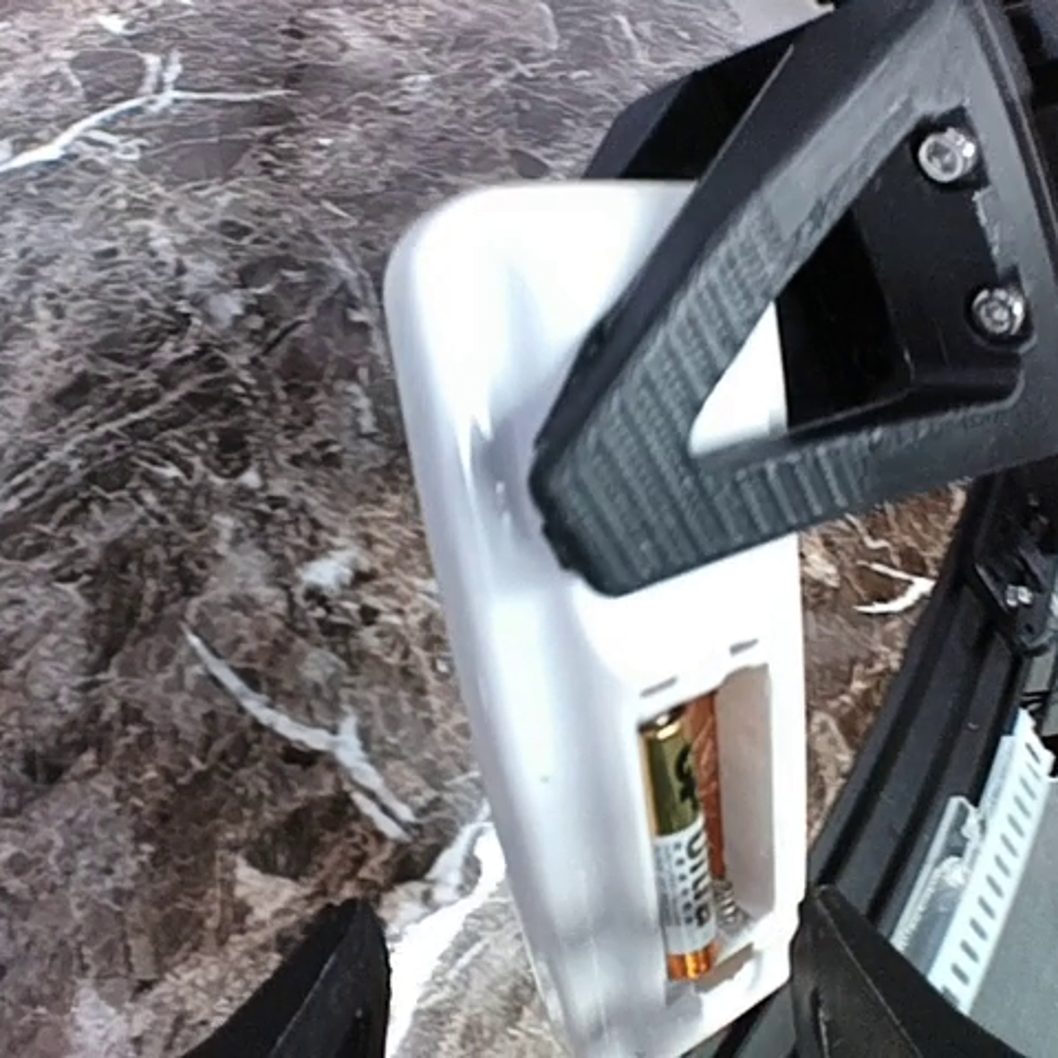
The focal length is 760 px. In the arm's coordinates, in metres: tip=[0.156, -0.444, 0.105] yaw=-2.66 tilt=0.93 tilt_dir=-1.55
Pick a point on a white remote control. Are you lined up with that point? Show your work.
White remote control: at (527, 662)
Going straight down, the gripper lands at: (592, 932)
Gap right in the picture ~ -0.020 m
Gap up in the picture ~ 0.031 m
Picture right, in the arm's axes = (cos(yaw), sin(yaw)) = (cos(-2.66), sin(-2.66)) = (-0.886, -0.463)
Picture up, in the arm's axes = (-sin(yaw), cos(yaw)) = (0.463, -0.886)
Move = gap right * picture right + gap up * picture up = -0.020 * (-0.886, -0.463) + 0.031 * (0.463, -0.886) = (0.032, -0.018) m
New position = tip + move = (0.156, -0.444) + (0.032, -0.018) = (0.188, -0.462) m
Length of the move = sqrt(0.032**2 + (-0.018)**2) = 0.037 m
Lined up (within 0.02 m)? 0.037 >= 0.02, so no
